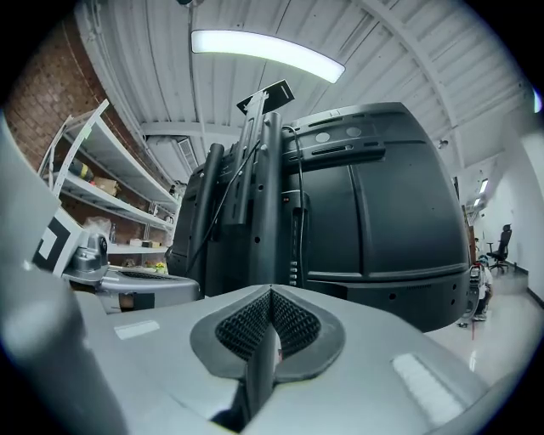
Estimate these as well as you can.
the spot at pixel (219, 107) vs the spot at pixel (162, 289) depth delta (cm): 123.2
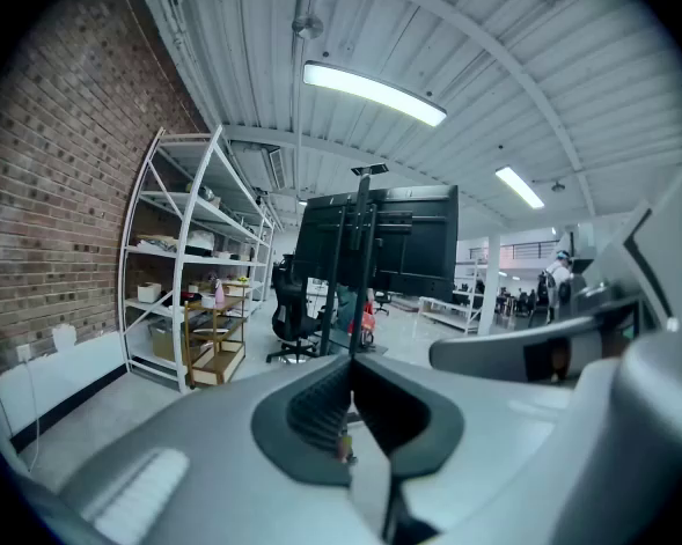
the spot at pixel (497, 275) vs the spot at pixel (205, 356) depth delta (cm): 213.4
